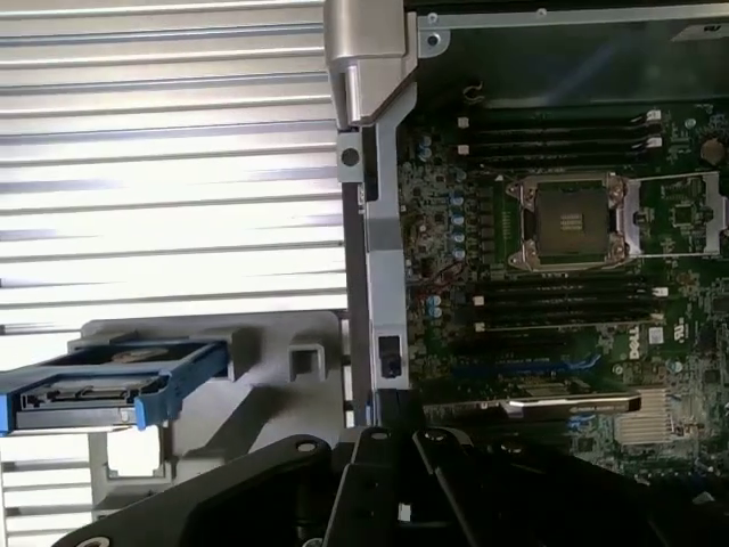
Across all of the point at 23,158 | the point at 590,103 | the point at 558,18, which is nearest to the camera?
the point at 558,18

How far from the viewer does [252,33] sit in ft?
1.214

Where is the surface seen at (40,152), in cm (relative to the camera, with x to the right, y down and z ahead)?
(-27.4, -10.7, 37.5)

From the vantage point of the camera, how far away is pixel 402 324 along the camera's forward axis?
0.208 m

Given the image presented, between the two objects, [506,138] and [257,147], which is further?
[257,147]

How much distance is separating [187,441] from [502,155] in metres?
0.348

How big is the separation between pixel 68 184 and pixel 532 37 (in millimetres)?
369

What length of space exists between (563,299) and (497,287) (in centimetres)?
5.5

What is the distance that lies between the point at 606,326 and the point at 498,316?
3.55 inches

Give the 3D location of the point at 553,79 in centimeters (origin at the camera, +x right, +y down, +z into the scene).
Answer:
(12.7, -13.5, 30.1)

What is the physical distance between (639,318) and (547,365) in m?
0.083

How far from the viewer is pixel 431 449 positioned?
11.2cm

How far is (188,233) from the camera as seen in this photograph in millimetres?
376

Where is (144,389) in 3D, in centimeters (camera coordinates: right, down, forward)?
(-11.5, 5.7, 23.1)

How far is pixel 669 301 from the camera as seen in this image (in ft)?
1.180

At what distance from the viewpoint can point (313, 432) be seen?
37.9 cm

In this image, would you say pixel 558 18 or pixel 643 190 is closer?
pixel 558 18

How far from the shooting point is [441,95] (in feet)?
1.030

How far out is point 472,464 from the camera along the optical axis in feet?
0.340

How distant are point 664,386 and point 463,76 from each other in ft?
0.947

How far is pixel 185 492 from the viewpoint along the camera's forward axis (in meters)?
0.093

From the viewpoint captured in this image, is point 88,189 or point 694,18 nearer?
point 694,18

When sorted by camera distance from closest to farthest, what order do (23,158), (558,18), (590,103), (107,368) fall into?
1. (558,18)
2. (107,368)
3. (590,103)
4. (23,158)
